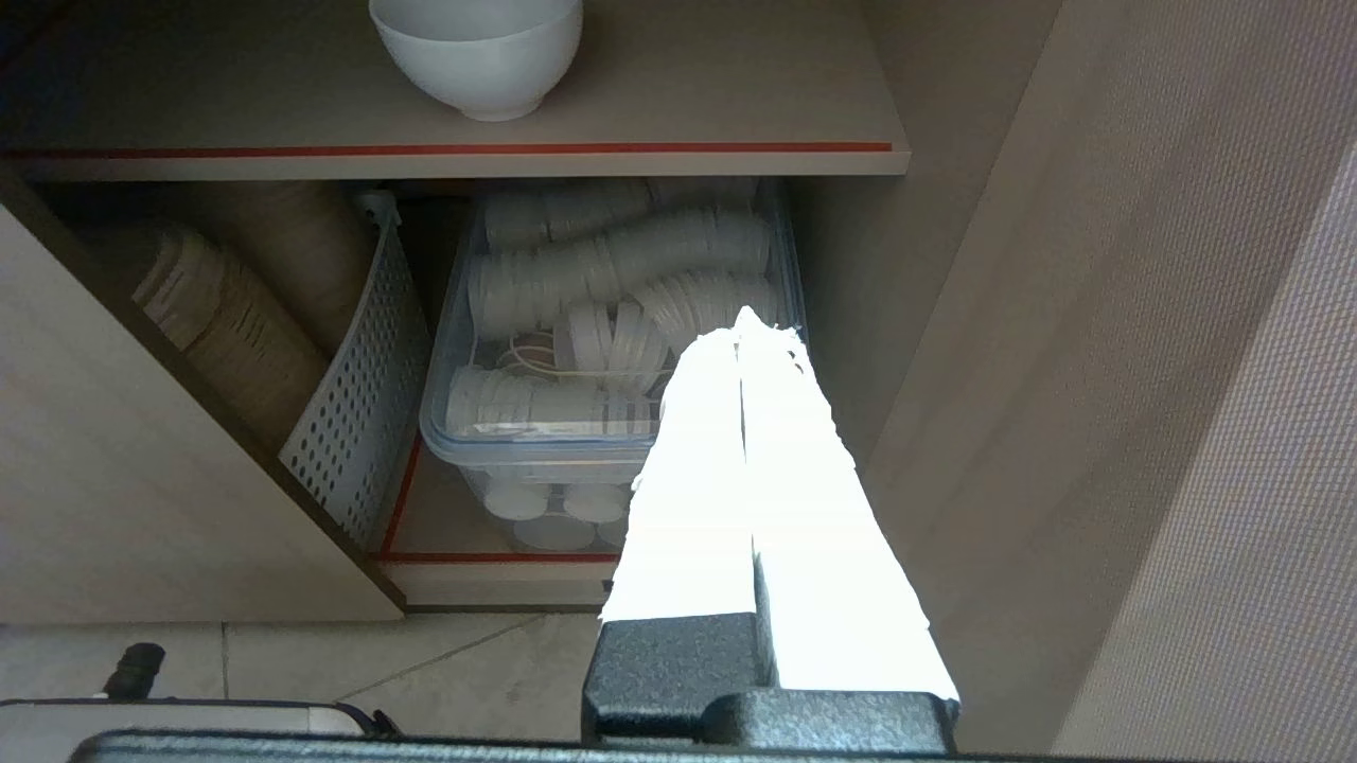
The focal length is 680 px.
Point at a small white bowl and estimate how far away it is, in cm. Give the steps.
Location: (478, 50)
Edge pixels: (392, 60), (573, 60)
Span in the image = 573 − 392 = 181 px
True span ≈ 9.6 cm
Distance from the camera = focal length × true span ÷ span in the image = 680 × 9.6 ÷ 181 = 36.1 cm
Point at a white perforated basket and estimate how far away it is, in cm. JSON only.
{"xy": [354, 423], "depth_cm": 62.9}
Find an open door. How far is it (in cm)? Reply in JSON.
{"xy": [1167, 371], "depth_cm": 19.1}
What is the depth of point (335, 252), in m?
0.63
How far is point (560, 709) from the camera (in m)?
0.67
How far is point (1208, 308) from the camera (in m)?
0.17
